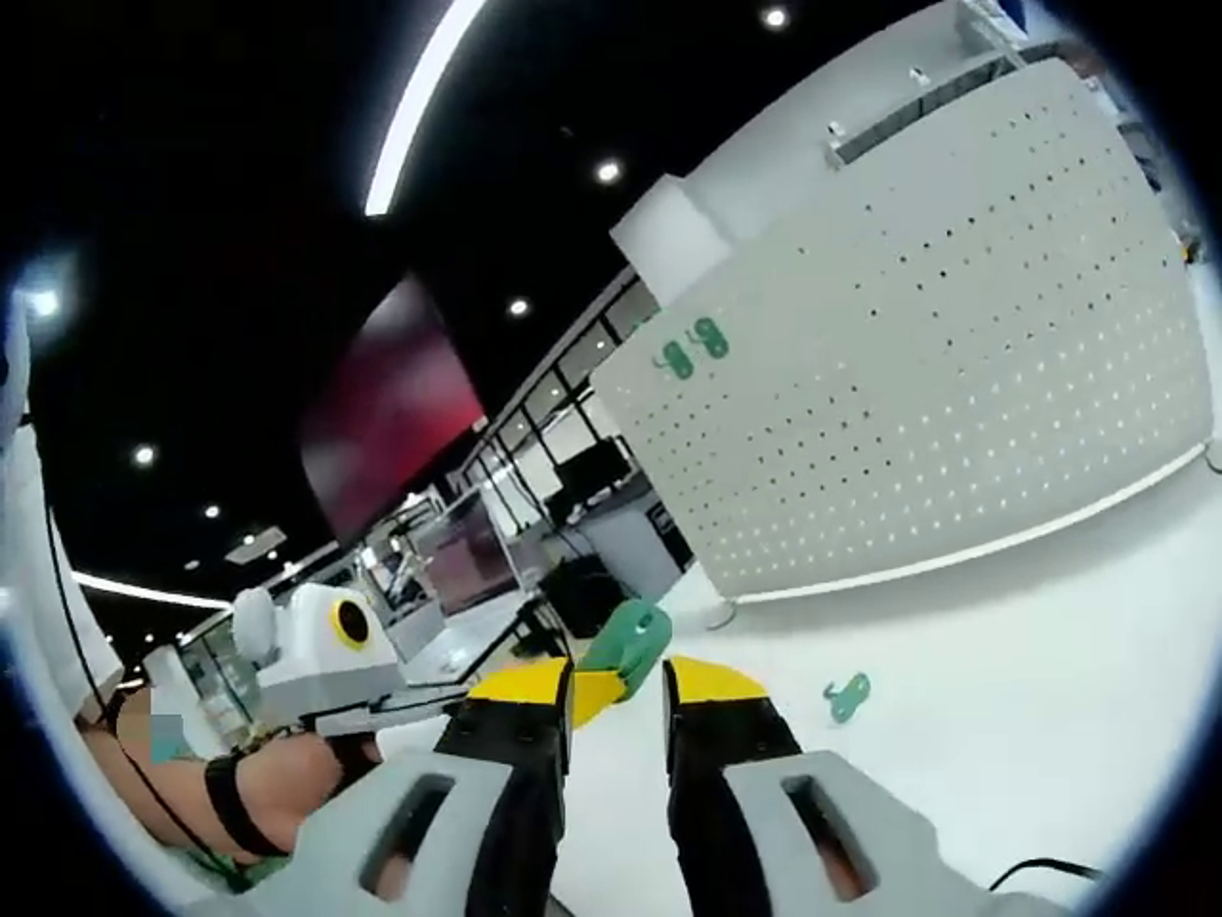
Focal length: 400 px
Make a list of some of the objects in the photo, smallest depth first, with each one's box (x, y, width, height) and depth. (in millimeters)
- large display screen: [302, 277, 181, 266], 670 mm
- black computer monitor: [556, 439, 76, 67], 3192 mm

